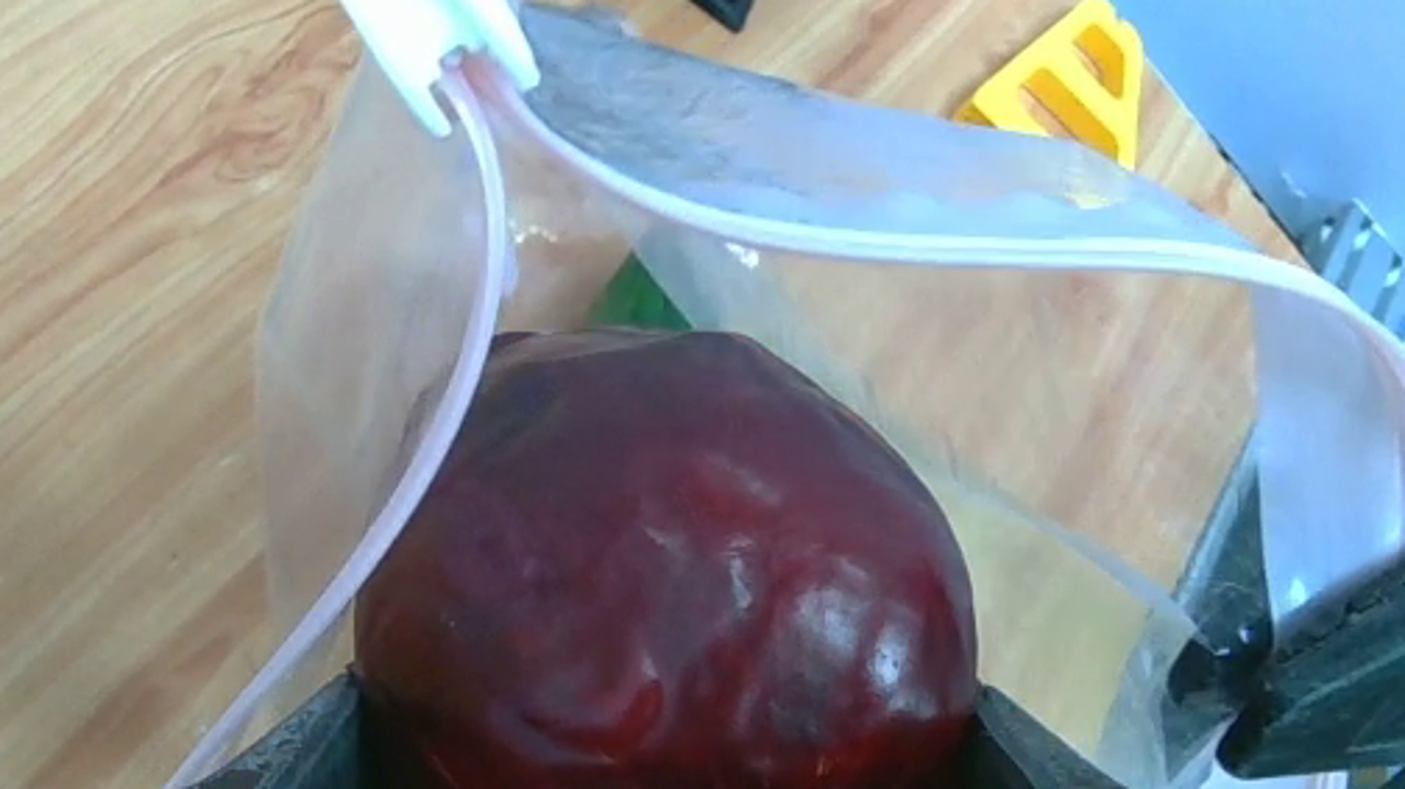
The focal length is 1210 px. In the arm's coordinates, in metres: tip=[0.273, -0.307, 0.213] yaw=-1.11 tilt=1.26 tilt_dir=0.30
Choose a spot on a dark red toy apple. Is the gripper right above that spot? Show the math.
Dark red toy apple: at (667, 617)
Where the gripper would land: (674, 707)
Gap right in the picture ~ -0.019 m
Gap up in the picture ~ -0.001 m
Picture right, in the arm's axes = (cos(yaw), sin(yaw)) = (cos(-1.11), sin(-1.11)) = (0.445, -0.896)
Picture up, in the arm's axes = (-sin(yaw), cos(yaw)) = (0.896, 0.445)
Move = gap right * picture right + gap up * picture up = -0.019 * (0.445, -0.896) + (-0.001) * (0.896, 0.445) = (-0.009, 0.017) m
New position = tip + move = (0.273, -0.307) + (-0.009, 0.017) = (0.264, -0.290) m
Length of the move = sqrt((-0.009)**2 + 0.017**2) = 0.019 m
Lined up (within 0.02 m)? 0.019 < 0.02, so yes
